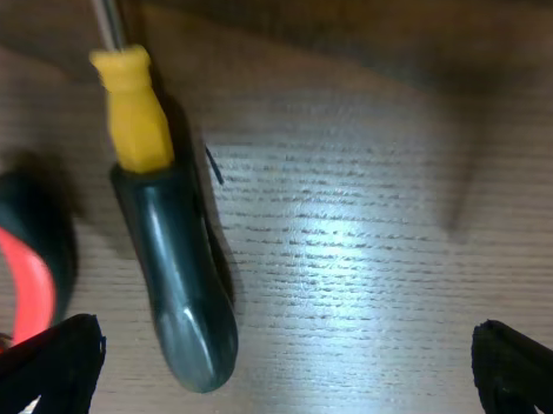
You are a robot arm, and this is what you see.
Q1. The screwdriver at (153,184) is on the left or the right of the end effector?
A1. Easy: left.

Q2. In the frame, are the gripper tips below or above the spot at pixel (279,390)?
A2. The gripper tips appear above the spot at pixel (279,390) in the frame.

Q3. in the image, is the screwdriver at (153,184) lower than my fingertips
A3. No.

